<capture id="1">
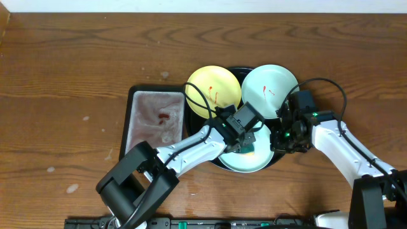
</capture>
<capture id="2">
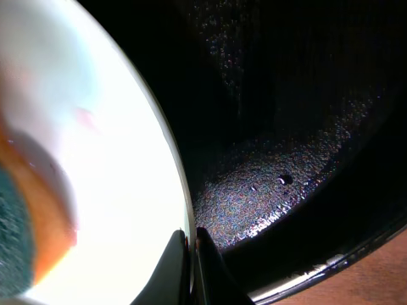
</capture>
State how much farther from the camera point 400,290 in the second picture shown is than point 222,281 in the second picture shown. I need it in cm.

5.7

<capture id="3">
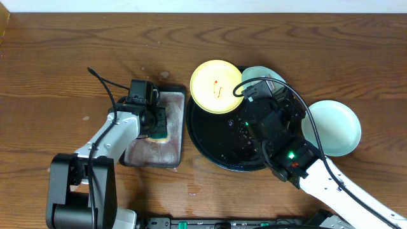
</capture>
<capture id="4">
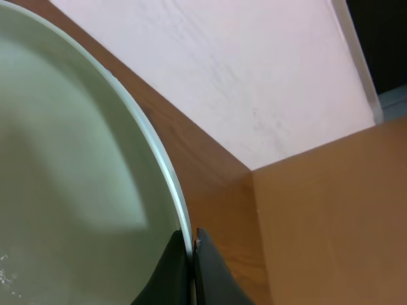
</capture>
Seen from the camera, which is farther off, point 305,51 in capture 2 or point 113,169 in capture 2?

point 113,169 in capture 2

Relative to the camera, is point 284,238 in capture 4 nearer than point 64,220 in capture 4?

Nope.

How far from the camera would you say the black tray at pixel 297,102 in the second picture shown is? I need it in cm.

9.2

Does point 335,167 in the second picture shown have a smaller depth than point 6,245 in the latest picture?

Yep.

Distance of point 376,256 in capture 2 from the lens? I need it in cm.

11.3

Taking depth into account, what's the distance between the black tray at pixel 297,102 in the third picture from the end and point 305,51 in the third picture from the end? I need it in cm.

1.6

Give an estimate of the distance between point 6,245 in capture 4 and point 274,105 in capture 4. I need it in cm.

59.3

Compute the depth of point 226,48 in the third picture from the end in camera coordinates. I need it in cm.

9.0

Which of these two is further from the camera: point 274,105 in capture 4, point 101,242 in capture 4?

point 274,105 in capture 4

